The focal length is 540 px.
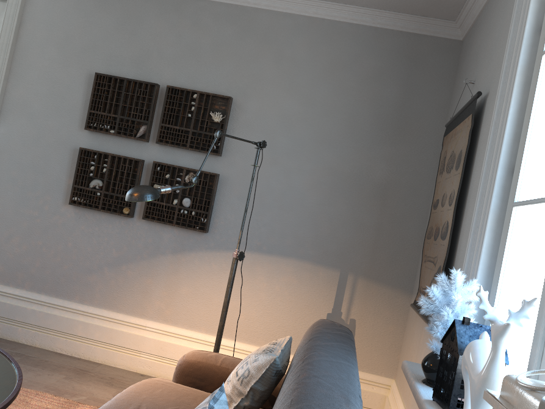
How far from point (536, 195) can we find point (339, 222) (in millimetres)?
1977

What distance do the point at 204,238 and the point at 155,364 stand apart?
3.02 ft

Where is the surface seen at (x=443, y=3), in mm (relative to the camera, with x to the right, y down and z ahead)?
(1059, -1238, 3319)

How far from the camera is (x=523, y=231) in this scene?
1773 mm

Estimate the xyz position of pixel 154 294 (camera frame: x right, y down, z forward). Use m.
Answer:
(-0.82, 0.63, 3.79)

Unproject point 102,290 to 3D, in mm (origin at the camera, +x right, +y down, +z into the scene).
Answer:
(-1202, 609, 3841)

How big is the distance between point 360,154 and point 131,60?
5.81 ft

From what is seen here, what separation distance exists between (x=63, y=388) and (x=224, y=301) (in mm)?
1153

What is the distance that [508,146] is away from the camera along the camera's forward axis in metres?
2.03

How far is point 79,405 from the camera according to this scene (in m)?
2.91

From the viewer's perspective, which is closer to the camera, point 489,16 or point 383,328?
point 489,16

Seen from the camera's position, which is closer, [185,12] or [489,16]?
[489,16]

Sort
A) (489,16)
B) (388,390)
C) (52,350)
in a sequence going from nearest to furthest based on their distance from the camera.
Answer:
(489,16), (388,390), (52,350)

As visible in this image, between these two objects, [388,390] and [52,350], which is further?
[52,350]

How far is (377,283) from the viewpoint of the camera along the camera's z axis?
360cm

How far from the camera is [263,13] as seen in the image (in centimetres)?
379

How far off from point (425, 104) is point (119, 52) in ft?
7.20

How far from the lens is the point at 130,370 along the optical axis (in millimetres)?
3744

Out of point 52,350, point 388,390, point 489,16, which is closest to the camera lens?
point 489,16

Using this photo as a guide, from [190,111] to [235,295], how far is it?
4.30 feet

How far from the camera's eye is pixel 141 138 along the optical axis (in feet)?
12.6

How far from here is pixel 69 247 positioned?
12.7 ft

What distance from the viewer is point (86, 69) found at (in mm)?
3933
